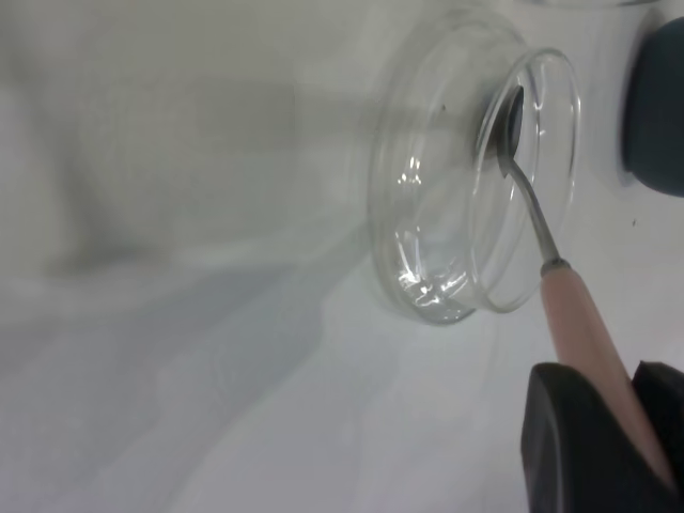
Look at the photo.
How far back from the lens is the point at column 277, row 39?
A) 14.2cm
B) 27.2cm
A)
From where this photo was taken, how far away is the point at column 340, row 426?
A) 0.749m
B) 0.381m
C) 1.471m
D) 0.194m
D)
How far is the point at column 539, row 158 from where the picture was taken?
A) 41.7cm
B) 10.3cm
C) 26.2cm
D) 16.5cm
C)
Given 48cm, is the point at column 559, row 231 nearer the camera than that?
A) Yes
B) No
A)
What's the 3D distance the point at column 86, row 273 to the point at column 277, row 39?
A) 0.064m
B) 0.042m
A)
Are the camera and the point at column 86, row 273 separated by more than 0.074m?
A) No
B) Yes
B)
